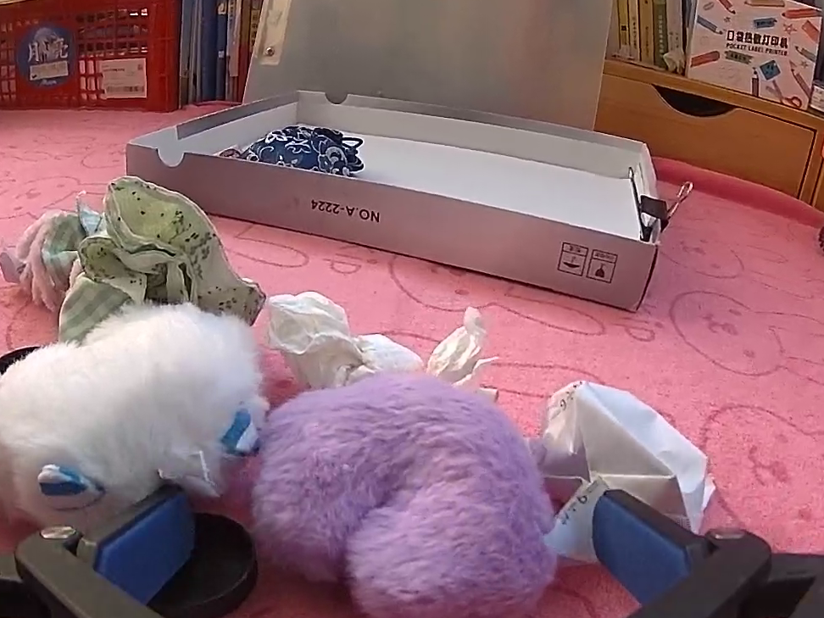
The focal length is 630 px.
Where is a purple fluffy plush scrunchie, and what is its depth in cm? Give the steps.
Location: (407, 483)
Opposite edges: (251, 503), (551, 503)
Apparent size = 551 − 251 = 300 px
Actual size ≈ 6.9 cm
Distance = focal length × actual size ÷ apparent size = 630 × 6.9 ÷ 300 = 14.5 cm
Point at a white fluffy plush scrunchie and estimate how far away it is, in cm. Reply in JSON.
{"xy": [127, 411], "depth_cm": 13.5}
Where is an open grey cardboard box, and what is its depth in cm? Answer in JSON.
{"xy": [432, 203], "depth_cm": 29.2}
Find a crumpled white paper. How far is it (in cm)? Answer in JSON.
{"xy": [627, 441], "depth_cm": 15.3}
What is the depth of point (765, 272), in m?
0.35
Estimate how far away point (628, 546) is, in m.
0.11
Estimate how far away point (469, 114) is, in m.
0.48
